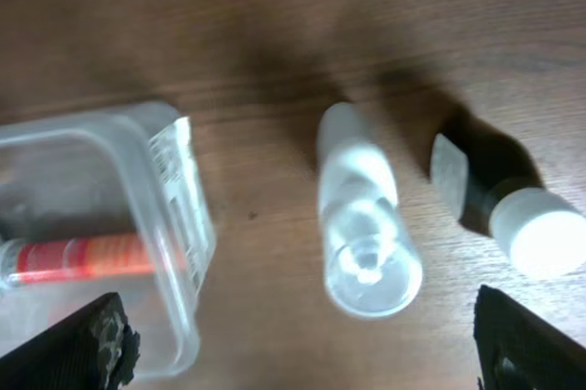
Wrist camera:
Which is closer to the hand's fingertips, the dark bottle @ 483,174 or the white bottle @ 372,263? the white bottle
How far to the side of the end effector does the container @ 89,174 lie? 13.3cm left
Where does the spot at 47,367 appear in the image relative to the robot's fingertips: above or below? below
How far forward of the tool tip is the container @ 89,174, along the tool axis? approx. 17.4cm
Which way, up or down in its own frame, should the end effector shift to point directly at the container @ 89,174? down
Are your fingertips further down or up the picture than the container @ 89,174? down
